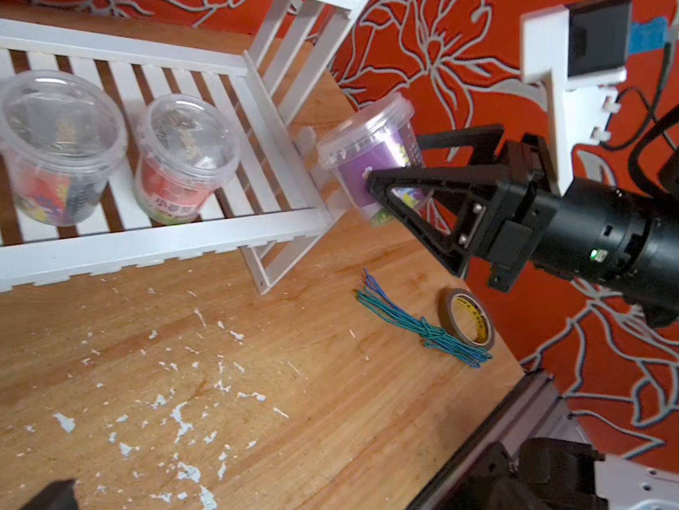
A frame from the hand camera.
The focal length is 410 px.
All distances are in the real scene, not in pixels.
spatial distance the spot at pixel x=91, y=108 to the spot at pixel x=502, y=66 = 66.5 cm
spatial distance the spot at pixel x=239, y=460 to the spot at pixel x=215, y=13 = 65.9 cm
spatial distance the spot at pixel x=43, y=7 to the spot at pixel x=58, y=334 = 43.8 cm
the spot at pixel x=215, y=13 or the spot at pixel x=239, y=460 nearer camera = The spot at pixel x=239, y=460
nearest to cam (the spot at pixel x=43, y=7|the spot at pixel x=76, y=427) = The spot at pixel x=76, y=427
the spot at pixel x=58, y=334 vs the spot at pixel x=91, y=108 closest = The spot at pixel x=91, y=108
the spot at pixel x=502, y=66 range from camera = 72.0 cm
